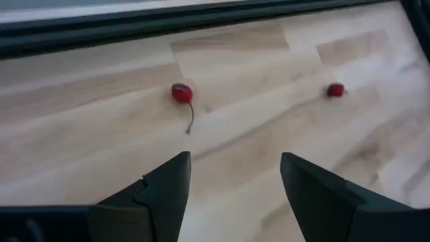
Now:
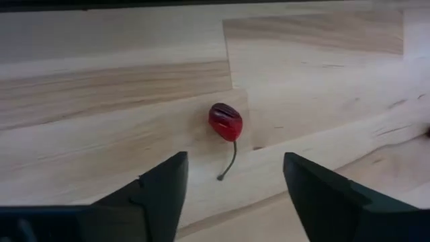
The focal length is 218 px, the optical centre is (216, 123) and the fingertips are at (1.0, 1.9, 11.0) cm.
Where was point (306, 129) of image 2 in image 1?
[239, 97]
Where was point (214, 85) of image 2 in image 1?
[170, 77]
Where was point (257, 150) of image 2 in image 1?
[209, 113]
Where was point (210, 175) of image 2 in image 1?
[180, 129]
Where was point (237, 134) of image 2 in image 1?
[191, 98]
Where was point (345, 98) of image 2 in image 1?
[259, 77]
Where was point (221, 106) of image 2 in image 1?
[178, 84]
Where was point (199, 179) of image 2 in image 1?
[173, 133]
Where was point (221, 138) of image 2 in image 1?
[181, 106]
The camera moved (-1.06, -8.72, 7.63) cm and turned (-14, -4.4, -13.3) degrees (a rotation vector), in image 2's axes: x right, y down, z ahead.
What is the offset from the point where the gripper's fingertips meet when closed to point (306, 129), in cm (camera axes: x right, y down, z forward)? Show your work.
In image 1: (239, 97)
Lens distortion: small
Without the rotation = (239, 97) rotated by (14, 4.4, 13.3) degrees = (270, 49)
Parallax in y = 49 - 129 = -80 px
Pixels from centre = 49 - 123 = -74 px
Depth = (focal length * move down - pixels from centre * move ahead) / parallax = (218 * (-8.72) - (-74) * 7.63) / (-80) = (-1900.96 - (-564.62)) / (-80) = -1336.34 / (-80) = 16.7 cm
Right of the camera = (x - centre x) * depth / focal length = (306 - 216) * 16.7 / 218 = 6.9 cm
Down from the camera = (y - centre y) * depth / focal length = (129 - 123) * 16.7 / 218 = 0.5 cm
Offset = (right, down, depth) - fingertips = (6.9, 0.5, 16.7) - (1.0, 1.9, 11.0) = (5.9, -1.4, 5.7) cm
Between the fingers? no
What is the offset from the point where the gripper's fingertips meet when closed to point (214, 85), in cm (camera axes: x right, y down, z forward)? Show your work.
In image 1: (170, 77)
Lens distortion: small
Without the rotation = (170, 77) rotated by (14, 4.4, 13.3) degrees = (203, 10)
Parallax in y = 10 - 85 = -75 px
Pixels from centre = 10 - 123 = -113 px
Depth = (focal length * move down - pixels from centre * move ahead) / parallax = (218 * (-8.72) - (-113) * 7.63) / (-75) = (-1900.96 - (-862.19)) / (-75) = -1038.77 / (-75) = 13.9 cm
Right of the camera = (x - centre x) * depth / focal length = (214 - 216) * 13.9 / 218 = -0.1 cm
Down from the camera = (y - centre y) * depth / focal length = (85 - 123) * 13.9 / 218 = -2.4 cm
Offset = (right, down, depth) - fingertips = (-0.1, -2.4, 13.9) - (1.0, 1.9, 11.0) = (-1.1, -4.3, 2.9) cm
Between the fingers? no
